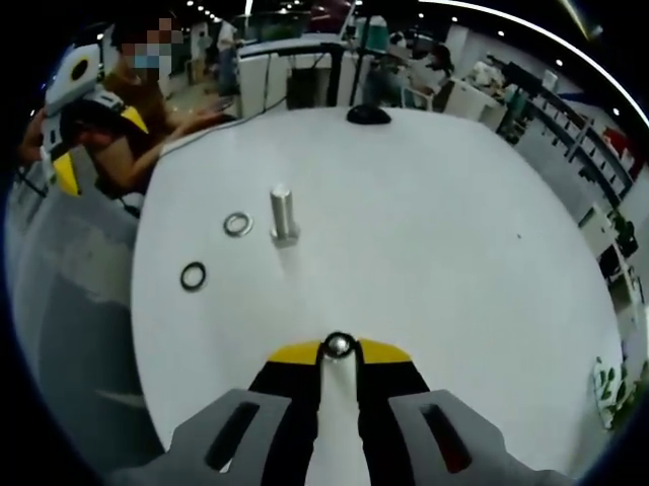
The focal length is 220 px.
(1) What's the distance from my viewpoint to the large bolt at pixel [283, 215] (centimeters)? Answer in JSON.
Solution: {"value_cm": 19.6}
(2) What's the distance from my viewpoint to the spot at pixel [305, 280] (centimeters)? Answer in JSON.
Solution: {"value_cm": 21.0}
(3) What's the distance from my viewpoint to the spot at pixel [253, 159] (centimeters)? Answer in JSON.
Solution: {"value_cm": 31.4}
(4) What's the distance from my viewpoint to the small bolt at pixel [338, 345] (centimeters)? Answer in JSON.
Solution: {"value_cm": 12.1}
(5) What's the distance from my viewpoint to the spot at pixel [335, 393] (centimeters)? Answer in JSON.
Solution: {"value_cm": 15.3}
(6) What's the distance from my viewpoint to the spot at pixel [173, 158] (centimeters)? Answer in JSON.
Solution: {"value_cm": 31.3}
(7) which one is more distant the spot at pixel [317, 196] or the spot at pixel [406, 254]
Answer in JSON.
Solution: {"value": "spot at pixel [317, 196]"}
